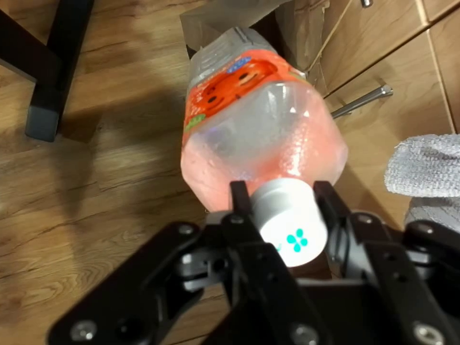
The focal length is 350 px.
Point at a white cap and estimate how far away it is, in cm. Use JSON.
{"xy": [288, 219], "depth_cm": 14.6}
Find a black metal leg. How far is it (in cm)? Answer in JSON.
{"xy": [62, 27], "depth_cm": 93.6}
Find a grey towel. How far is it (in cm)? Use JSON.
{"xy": [456, 170], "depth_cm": 30.0}
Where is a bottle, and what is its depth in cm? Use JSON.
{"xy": [262, 139], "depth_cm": 18.0}
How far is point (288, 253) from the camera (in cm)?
15.0
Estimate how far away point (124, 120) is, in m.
1.02
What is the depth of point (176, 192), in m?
1.02
